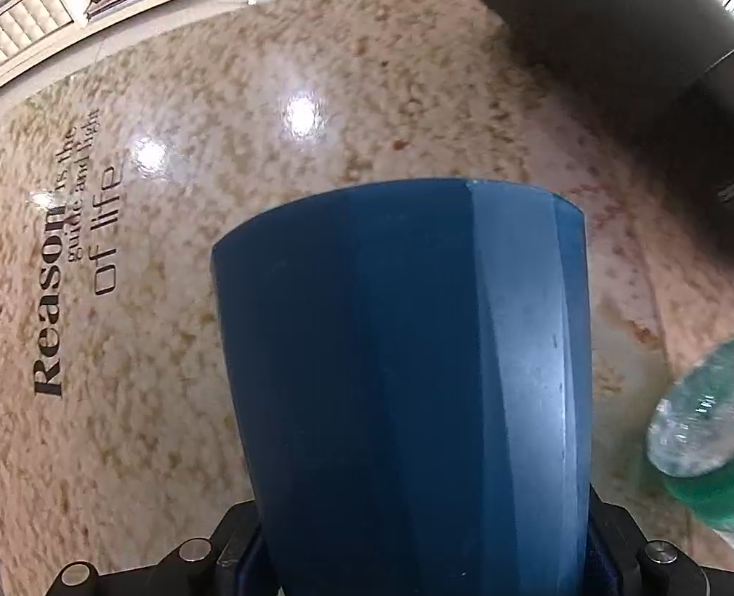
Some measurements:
Tell me by how much the surface at (722, 49) is farther from the camera than the dark blue faceted cup located at (414, 446).
4.1 centimeters.
Camera-to-surface at (589, 135) range?
16.9 centimeters.
Find how much deeper the surface at (155, 386) is than the surface at (279, 454) in this image.
8.8 centimeters.
What distance separates the dark blue faceted cup located at (414, 446) from the surface at (235, 321)?
3.4 centimeters.
What is the depth value of the surface at (470, 84)?
17.7 centimeters.
From the camera's point of view, is the surface at (710, 45) or the surface at (235, 321) farther away?
The surface at (710, 45).
